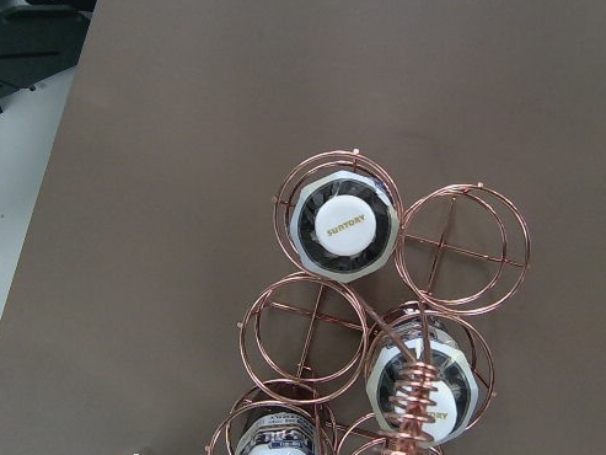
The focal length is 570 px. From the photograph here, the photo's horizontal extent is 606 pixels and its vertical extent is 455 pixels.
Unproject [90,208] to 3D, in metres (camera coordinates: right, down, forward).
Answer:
(-0.187, -0.017, 0.513)

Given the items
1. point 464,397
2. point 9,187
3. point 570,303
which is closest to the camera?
point 464,397

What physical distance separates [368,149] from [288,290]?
0.462ft

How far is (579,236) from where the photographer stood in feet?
1.562

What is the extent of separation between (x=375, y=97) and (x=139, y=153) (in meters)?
0.212

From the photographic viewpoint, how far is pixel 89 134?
0.514 m

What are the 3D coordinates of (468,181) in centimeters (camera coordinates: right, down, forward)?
(14.2, -4.0, 48.5)

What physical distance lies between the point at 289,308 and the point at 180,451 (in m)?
0.160

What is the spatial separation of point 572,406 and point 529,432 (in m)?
0.043

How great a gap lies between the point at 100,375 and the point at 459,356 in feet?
1.103

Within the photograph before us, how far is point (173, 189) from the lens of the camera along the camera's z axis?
1.665 ft

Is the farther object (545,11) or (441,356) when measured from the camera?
(545,11)

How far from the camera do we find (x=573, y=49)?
47.9 centimetres

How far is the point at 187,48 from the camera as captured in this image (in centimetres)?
50.8

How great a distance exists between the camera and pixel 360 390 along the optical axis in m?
0.491

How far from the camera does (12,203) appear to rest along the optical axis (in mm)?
620

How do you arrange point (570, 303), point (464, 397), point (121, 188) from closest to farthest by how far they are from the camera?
point (464, 397) < point (570, 303) < point (121, 188)

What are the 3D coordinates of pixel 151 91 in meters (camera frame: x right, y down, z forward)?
(-0.132, -0.119, 0.510)

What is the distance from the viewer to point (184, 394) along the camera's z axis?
0.505m

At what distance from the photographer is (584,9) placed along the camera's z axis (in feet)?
1.570

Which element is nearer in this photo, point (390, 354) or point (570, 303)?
point (390, 354)

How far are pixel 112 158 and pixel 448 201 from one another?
0.969 ft

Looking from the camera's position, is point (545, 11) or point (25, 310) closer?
point (545, 11)
